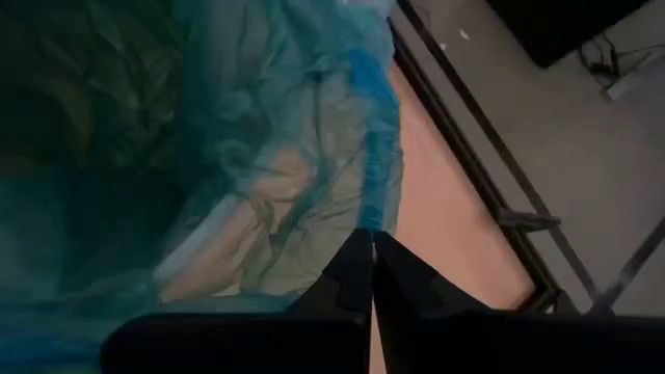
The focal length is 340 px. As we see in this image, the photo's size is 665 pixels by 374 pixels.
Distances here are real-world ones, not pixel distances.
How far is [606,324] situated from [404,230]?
425mm

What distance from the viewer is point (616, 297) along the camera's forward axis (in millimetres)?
1629

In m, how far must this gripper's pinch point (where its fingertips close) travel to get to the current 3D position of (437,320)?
0.055

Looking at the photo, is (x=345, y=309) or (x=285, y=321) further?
(x=345, y=309)

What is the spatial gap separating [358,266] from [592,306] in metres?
1.981

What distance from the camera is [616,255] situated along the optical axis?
1744 millimetres

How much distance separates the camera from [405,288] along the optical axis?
67 mm

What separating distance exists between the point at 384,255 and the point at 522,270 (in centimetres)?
48.6

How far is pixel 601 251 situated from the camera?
1.720 meters

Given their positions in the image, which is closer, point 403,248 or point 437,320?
point 437,320

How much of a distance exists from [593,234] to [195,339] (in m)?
2.203

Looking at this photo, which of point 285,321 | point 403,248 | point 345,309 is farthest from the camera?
point 403,248

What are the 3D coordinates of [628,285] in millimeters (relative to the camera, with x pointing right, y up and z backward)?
(1458, -493, -1680)

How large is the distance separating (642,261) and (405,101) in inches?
79.60

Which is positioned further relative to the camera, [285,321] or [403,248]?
[403,248]

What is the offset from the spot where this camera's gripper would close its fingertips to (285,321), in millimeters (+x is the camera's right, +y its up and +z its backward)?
(-16, 5, 74)

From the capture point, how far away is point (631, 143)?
2149 mm

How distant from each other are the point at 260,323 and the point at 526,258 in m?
0.541

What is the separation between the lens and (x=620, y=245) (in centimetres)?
177.8

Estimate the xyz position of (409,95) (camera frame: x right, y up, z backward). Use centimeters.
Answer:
(11.2, 15.2, -54.4)

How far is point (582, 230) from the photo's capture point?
5.728 feet

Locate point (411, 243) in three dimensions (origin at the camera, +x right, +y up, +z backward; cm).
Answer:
(9.5, -7.4, -44.8)

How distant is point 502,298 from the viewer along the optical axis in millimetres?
459

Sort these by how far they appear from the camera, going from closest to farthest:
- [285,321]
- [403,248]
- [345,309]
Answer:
[285,321]
[345,309]
[403,248]

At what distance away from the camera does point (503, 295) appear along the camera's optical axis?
1.514ft
